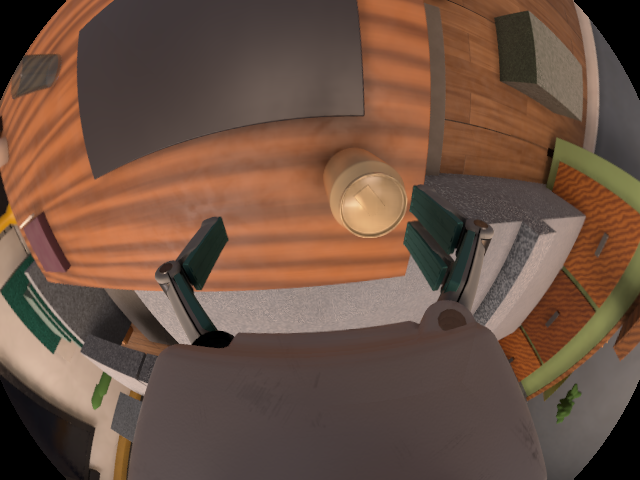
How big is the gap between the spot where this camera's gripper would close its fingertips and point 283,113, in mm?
122

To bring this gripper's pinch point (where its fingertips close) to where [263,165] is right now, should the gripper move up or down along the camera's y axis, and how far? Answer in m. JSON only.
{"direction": "up", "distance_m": 0.070}

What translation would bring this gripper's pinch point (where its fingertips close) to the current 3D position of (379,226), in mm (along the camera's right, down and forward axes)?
(51, 1, 38)

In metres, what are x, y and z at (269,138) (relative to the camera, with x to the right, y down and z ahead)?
(-0.053, -0.107, 0.200)

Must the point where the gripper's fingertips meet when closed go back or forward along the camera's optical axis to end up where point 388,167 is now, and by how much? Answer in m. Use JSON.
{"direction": "forward", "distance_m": 0.019}

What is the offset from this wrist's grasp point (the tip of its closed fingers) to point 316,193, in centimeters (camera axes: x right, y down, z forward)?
(-0.2, -4.2, 11.0)

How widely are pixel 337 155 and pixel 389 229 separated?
8.9cm

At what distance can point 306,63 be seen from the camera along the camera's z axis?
0.147m

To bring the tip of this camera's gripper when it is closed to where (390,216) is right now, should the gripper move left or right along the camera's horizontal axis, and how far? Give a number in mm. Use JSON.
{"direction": "right", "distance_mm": 59}

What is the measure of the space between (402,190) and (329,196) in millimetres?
58

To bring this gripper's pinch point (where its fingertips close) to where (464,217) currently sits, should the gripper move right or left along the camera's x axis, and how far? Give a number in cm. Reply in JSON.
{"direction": "right", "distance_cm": 7.0}

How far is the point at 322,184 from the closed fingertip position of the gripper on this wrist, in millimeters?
116

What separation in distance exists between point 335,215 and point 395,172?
2.35 inches

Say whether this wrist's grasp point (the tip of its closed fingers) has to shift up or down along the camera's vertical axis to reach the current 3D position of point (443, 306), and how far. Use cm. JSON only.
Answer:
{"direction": "down", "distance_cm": 2.8}

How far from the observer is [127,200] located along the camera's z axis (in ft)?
0.702

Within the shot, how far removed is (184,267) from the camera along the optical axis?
0.085m

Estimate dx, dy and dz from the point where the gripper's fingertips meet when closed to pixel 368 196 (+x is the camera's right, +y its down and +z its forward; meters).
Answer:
(0.038, -0.020, 0.021)

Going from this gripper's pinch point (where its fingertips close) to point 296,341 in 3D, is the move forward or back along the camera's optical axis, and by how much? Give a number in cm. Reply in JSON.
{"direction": "back", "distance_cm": 8.7}

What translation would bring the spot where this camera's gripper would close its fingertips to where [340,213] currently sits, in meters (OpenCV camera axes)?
(0.017, -0.008, 0.025)

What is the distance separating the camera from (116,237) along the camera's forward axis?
244 mm
